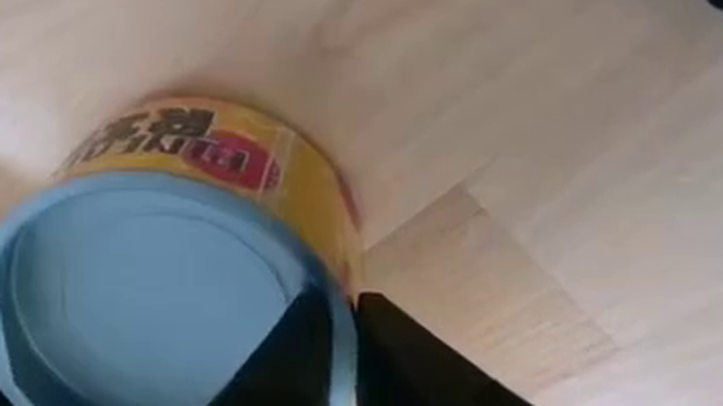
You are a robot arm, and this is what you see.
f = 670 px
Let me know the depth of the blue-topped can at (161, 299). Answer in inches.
About 4.7in.
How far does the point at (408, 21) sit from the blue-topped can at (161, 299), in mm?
66mm or so.
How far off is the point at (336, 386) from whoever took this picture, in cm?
10.3cm, roughly.
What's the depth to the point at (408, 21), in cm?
Estimated at 11.5cm.
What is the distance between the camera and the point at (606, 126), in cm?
12.0cm from the camera.
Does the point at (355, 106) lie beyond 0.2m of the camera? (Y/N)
N
